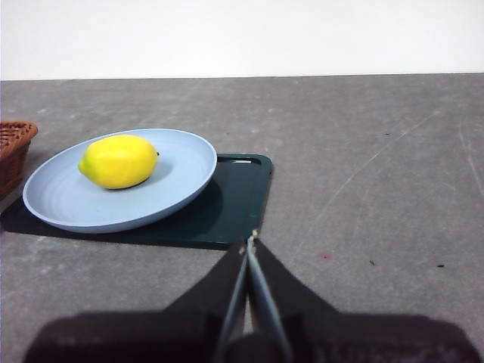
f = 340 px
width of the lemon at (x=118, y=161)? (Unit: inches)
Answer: 2.1
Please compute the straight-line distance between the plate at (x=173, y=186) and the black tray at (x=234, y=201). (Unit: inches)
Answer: 2.9
